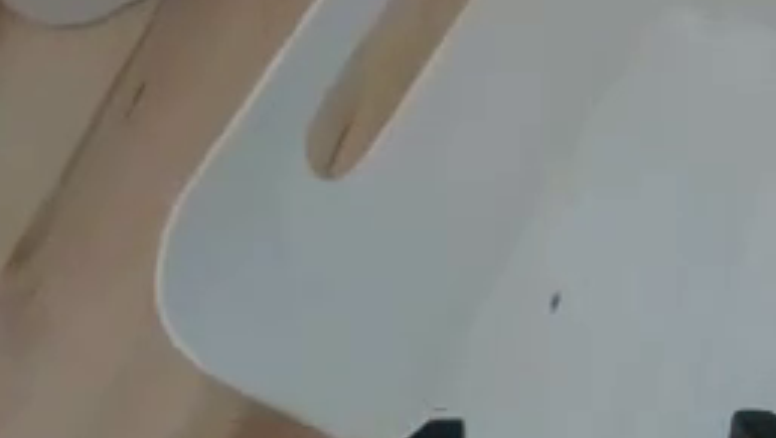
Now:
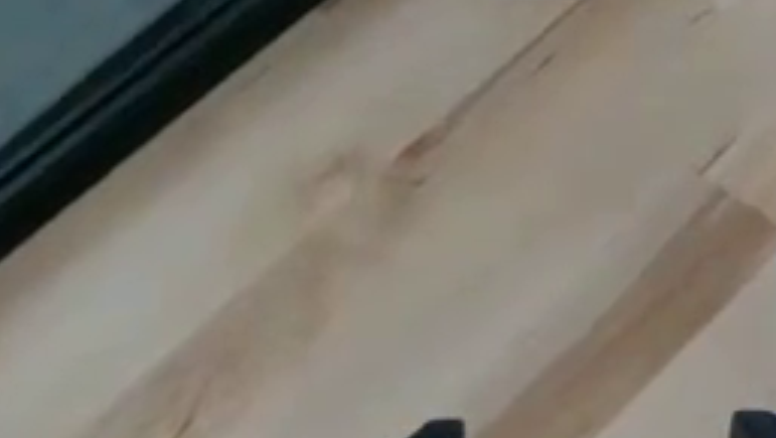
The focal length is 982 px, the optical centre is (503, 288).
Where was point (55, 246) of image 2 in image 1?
out of view
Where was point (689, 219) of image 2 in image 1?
hidden
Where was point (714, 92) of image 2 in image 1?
hidden
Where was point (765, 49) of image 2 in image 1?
out of view
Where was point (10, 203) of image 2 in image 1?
out of view
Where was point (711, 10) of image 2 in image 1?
out of view
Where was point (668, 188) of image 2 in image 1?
hidden
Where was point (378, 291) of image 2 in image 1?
out of view
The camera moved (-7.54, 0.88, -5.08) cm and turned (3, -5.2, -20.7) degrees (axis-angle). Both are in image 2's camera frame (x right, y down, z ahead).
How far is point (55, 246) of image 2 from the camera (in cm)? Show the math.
In image 1: out of view, so can't triangulate
Estimated depth ≈ 37.7 cm
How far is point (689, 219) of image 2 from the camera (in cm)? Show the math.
In image 1: hidden, so can't triangulate
Estimated depth ≈ 31.0 cm
